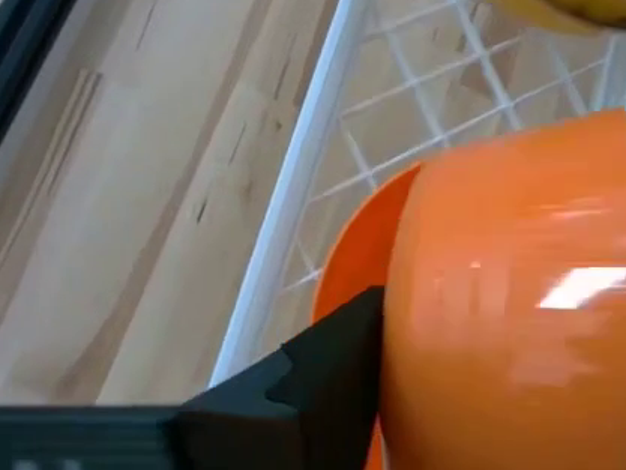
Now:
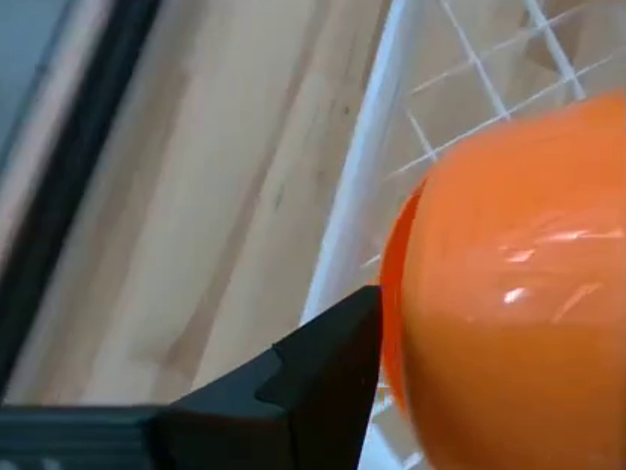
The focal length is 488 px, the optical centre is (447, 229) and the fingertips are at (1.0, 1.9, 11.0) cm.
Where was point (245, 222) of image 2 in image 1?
[162, 235]
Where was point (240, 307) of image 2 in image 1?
[153, 326]
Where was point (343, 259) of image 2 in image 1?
[270, 277]
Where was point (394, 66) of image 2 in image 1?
[332, 82]
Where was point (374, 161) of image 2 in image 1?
[308, 177]
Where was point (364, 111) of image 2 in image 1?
[299, 125]
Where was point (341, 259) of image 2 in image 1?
[269, 277]
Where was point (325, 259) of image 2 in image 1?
[251, 276]
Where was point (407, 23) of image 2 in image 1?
[348, 38]
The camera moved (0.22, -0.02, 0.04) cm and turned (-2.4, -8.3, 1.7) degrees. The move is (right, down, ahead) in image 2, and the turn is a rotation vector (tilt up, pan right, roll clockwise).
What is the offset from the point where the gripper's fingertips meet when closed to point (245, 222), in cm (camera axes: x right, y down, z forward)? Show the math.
In image 1: (162, 235)
Lens distortion: small
With the camera's turn undone = (162, 235) rotated by (2.4, 8.3, -1.7) degrees = (250, 222)
Disparity in x = 250 - 245 = 5 px, too small to triangulate
Estimated depth ≈ 31.2 cm
Right of the camera = (x - centre x) × depth / focal length = (245 - 447) × 31.2 / 488 = -12.9 cm
Down from the camera = (y - centre y) × depth / focal length = (222 - 229) × 31.2 / 488 = -0.4 cm
Offset = (right, down, depth) - fingertips = (-12.9, -0.4, 31.2) - (1.0, 1.9, 11.0) = (-13.9, -2.3, 20.2) cm
Between the fingers? no
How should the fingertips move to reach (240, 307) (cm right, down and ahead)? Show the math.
In image 1: (153, 326)
Lens distortion: small
With the camera's turn undone = (153, 326) rotated by (2.4, 8.3, -1.7) degrees = (246, 306)
Disparity in x = 246 - 240 = 6 px, too small to triangulate
Estimated depth ≈ 30.9 cm
Right of the camera = (x - centre x) × depth / focal length = (240 - 447) × 30.9 / 488 = -13.1 cm
Down from the camera = (y - centre y) × depth / focal length = (307 - 229) × 30.9 / 488 = 4.9 cm
Offset = (right, down, depth) - fingertips = (-13.1, 4.9, 30.9) - (1.0, 1.9, 11.0) = (-14.1, 3.0, 19.9) cm
Between the fingers? no
